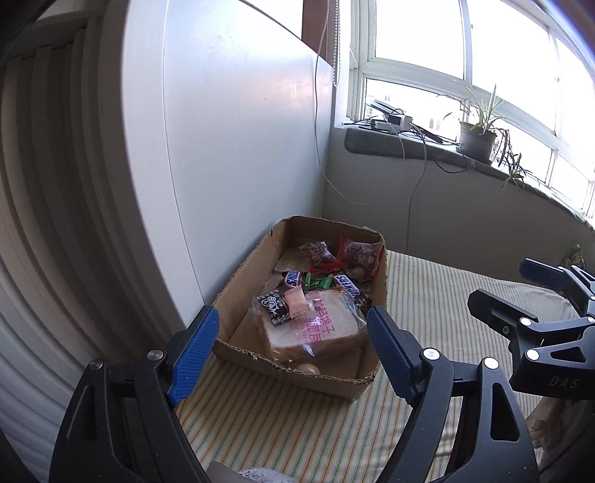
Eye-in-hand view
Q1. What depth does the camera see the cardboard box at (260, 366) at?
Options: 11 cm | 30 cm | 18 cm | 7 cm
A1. 18 cm

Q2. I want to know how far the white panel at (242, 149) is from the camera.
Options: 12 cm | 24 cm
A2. 24 cm

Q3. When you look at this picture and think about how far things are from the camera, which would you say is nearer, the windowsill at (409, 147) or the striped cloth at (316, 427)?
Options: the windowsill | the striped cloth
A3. the striped cloth

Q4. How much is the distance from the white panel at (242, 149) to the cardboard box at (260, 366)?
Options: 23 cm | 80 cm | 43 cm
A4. 23 cm

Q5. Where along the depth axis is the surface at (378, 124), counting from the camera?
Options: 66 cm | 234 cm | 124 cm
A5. 66 cm

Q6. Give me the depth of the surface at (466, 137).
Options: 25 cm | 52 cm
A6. 52 cm

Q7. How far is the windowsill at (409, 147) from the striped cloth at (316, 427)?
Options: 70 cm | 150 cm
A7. 70 cm

